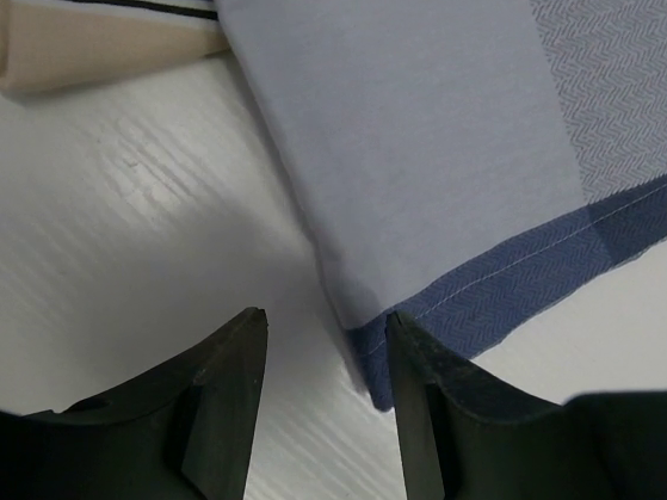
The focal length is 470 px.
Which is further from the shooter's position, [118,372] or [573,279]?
[573,279]

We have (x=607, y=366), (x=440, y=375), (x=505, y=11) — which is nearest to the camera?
(x=440, y=375)

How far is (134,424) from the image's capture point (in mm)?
60

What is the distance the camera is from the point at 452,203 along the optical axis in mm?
172

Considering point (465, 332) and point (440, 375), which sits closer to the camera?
point (440, 375)

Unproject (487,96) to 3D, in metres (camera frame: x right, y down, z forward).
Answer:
(0.056, -0.056, 0.169)

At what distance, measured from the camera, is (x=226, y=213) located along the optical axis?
0.15 metres

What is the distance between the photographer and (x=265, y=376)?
0.518 ft

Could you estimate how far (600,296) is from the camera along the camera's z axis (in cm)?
19.4

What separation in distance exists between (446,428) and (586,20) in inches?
6.82

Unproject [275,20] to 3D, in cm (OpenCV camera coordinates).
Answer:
(-1.8, -6.9, 14.3)

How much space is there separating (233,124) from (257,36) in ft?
0.09

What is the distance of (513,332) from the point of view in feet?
0.60

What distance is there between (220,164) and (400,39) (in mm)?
73

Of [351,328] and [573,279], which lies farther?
[573,279]

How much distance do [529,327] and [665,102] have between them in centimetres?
10.7

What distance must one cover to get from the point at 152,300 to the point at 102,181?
39 millimetres

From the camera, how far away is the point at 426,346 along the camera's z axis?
108mm

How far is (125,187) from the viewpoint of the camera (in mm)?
146

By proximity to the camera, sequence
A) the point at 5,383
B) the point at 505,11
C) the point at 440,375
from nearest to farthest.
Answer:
the point at 440,375 → the point at 5,383 → the point at 505,11

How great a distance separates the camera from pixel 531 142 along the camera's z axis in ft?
0.58

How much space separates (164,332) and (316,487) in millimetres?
77

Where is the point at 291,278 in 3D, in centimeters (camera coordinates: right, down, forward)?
(-1.4, 1.0, 16.0)
